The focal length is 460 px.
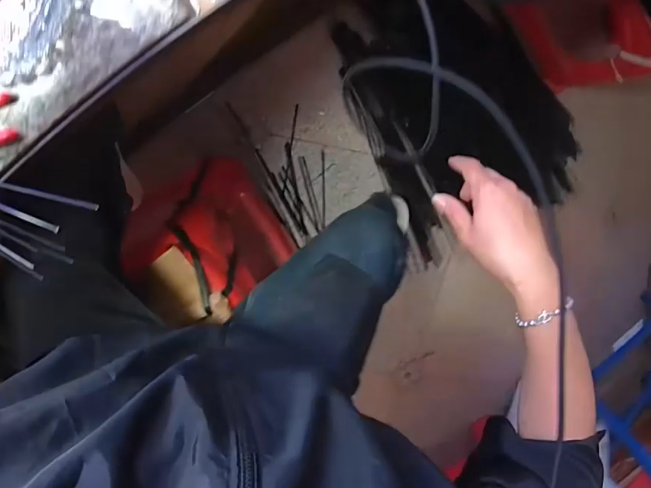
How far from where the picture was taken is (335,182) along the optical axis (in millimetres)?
1104

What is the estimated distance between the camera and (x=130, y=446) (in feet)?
0.65

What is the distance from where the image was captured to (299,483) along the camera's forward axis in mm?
232

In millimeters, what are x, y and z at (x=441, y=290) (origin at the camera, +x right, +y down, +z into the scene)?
(334, 133, 1265)

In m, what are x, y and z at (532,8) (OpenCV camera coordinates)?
(0.507, -0.501, 0.862)

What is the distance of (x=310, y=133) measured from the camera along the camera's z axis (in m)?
1.05

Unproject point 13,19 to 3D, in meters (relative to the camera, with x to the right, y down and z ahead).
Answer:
(-0.194, -0.147, 0.217)

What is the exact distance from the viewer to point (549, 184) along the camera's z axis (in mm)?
1211

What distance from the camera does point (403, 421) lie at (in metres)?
1.42

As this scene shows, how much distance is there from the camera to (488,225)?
1.229ft

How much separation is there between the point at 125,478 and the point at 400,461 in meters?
0.18

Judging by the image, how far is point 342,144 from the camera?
1.07m

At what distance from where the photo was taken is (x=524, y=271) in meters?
0.36

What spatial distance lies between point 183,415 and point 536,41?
1.08 meters
